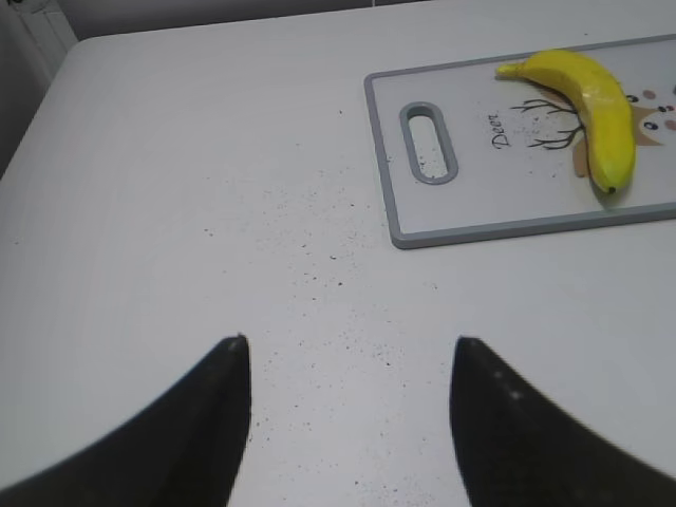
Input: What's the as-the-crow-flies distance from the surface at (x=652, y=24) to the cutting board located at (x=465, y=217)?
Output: Around 34.8 cm, point to point.
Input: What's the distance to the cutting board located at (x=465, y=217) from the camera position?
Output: About 41.5 cm from the camera.
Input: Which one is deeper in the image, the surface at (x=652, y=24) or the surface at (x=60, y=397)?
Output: The surface at (x=652, y=24) is the farther one.
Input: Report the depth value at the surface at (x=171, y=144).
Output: Around 51.4 cm.
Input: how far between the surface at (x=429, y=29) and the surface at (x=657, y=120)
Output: They're about 26.1 cm apart.
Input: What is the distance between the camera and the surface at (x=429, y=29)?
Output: The surface at (x=429, y=29) sits about 59.6 cm away.
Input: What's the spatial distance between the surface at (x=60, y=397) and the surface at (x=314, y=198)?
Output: Roughly 24.1 cm in a straight line.
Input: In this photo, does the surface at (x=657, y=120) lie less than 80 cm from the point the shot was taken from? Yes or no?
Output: Yes.
